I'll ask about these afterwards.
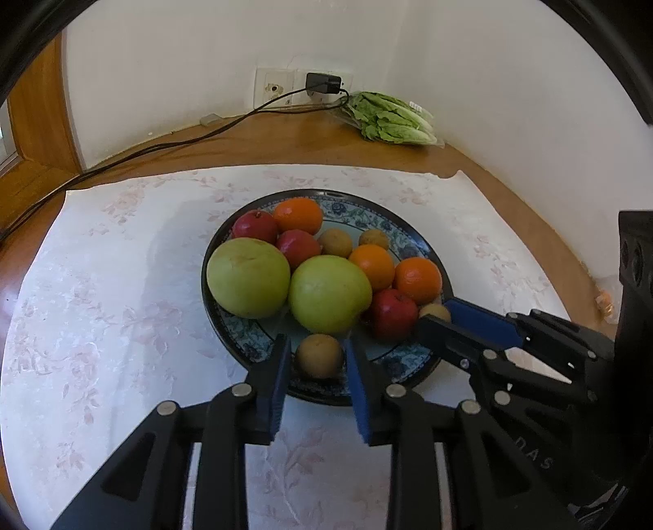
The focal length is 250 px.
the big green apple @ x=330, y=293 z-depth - 4.8 inches
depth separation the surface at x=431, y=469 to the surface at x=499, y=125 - 13.8 inches
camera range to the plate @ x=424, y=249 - 7.7 inches
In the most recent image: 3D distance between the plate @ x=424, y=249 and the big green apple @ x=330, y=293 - 4.6 inches
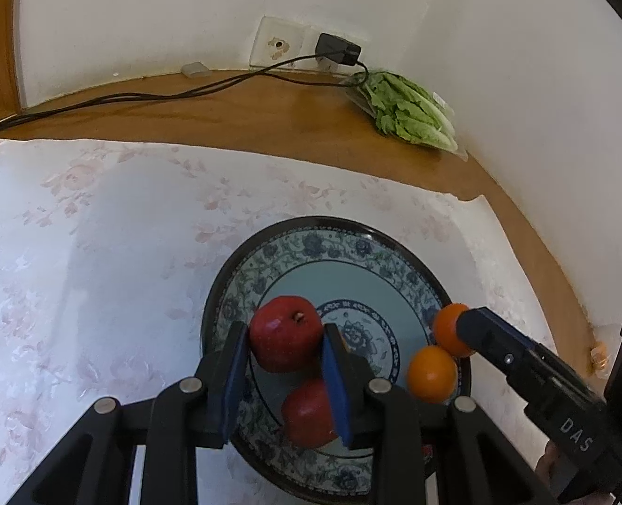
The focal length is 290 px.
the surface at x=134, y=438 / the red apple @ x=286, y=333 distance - 2.6 inches
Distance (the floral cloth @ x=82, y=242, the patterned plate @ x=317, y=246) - 6.0 inches
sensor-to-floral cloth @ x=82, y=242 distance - 5.3 inches
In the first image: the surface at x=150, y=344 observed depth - 5.0 inches
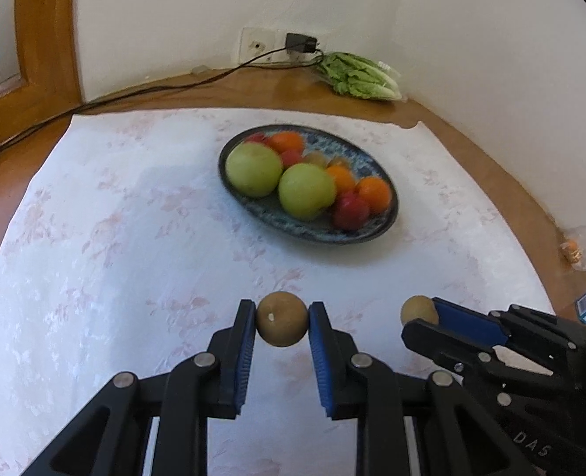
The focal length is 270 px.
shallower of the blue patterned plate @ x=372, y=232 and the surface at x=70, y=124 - the blue patterned plate @ x=372, y=232
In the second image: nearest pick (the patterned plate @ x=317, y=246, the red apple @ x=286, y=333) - the red apple
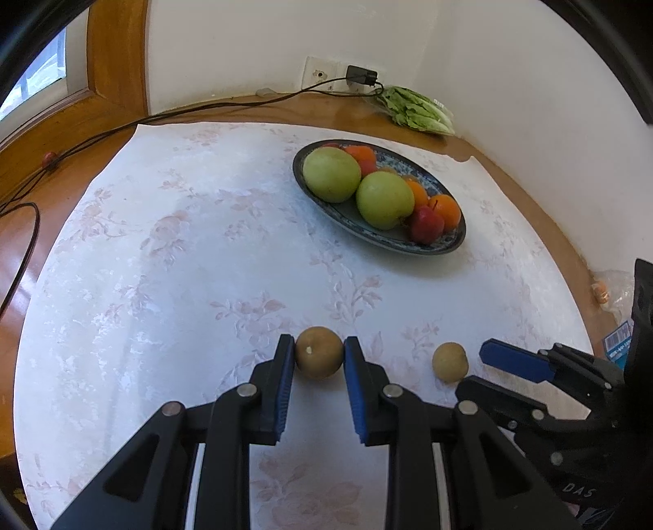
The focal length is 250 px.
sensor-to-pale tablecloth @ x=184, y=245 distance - 6.1 inches
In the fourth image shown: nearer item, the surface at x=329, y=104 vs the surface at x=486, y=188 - the surface at x=486, y=188
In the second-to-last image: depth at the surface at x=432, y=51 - 20.8 inches
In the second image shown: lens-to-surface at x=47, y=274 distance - 4.4 inches
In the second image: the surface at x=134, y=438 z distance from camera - 2.3 inches
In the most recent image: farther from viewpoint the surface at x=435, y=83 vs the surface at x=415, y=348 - the surface at x=435, y=83
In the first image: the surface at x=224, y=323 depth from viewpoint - 5.1 inches
